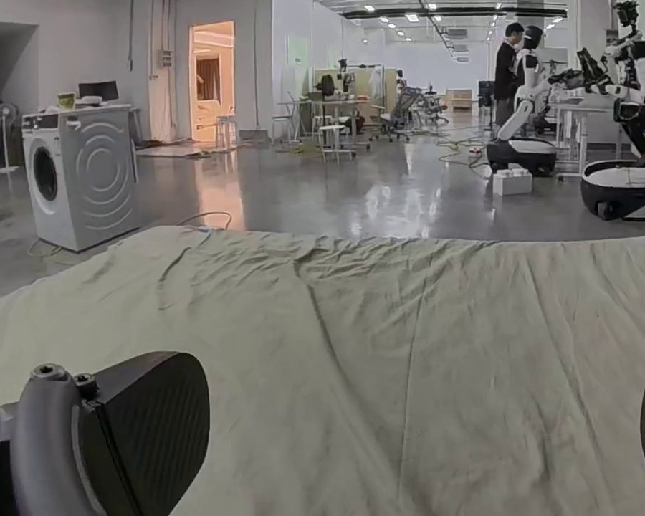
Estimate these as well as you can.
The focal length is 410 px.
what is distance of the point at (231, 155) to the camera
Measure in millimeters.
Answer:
The point at (231, 155) sits about 6107 mm away.
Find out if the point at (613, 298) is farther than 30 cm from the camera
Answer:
Yes.
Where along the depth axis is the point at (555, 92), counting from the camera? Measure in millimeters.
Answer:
Maybe 3323 mm.
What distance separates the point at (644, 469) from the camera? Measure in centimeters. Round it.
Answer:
I'd estimate 31 cm.
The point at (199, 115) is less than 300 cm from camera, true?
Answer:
No.
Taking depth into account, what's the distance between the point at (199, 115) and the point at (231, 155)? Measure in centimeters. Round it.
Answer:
Best guess: 194 cm.
